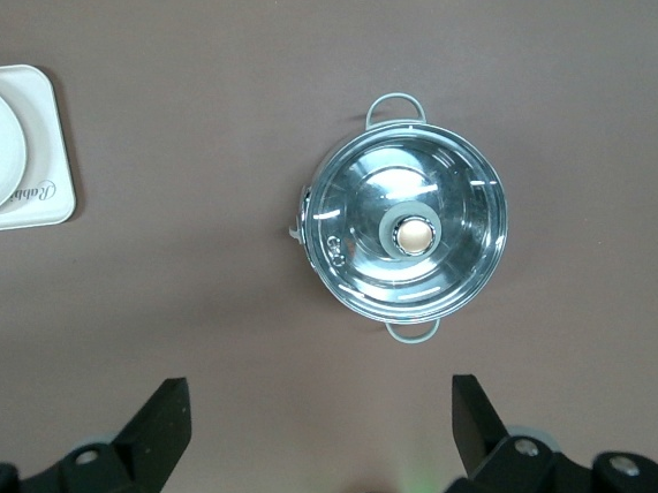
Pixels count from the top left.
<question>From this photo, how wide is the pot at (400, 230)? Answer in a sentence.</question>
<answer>The true width of the pot at (400, 230) is 10 inches.</answer>
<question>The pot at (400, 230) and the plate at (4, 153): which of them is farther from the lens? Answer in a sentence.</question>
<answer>Ranking the pot at (400, 230) and the plate at (4, 153) by depth, the farther comes out as the plate.</answer>
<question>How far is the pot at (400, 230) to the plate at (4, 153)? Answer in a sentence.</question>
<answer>The plate at (4, 153) lies at a distance from the pot at (400, 230) of about 22 inches.</answer>
